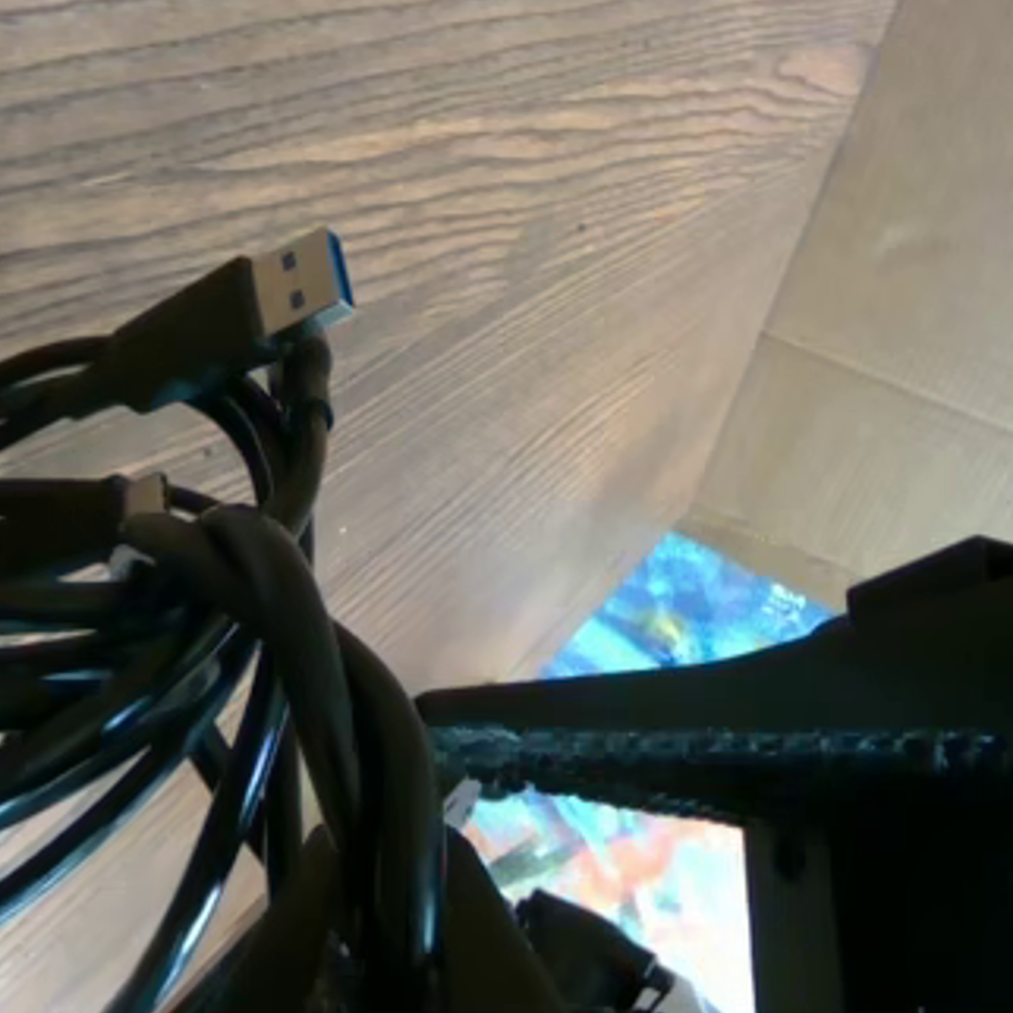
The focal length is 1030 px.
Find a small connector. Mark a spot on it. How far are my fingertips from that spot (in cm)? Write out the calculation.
Where the fingertips would meet: at (394, 876), depth ~ 9.5 cm
Small connector: at (300, 272), depth ~ 14.1 cm
Forward = object depth - fingertip depth = 14.1 - 9.5 = 4.6 cm
Right of the fingertips ~ -1.3 cm
Down from the fingertips ~ -6.7 cm
Distance = sqrt(forward**2 + right**2 + down**2) = sqrt(4.6**2 + (-1.3)**2 + (-6.7)**2) = 8.2 cm
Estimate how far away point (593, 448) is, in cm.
58.2
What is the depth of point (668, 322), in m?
0.598
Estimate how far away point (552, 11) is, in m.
0.315
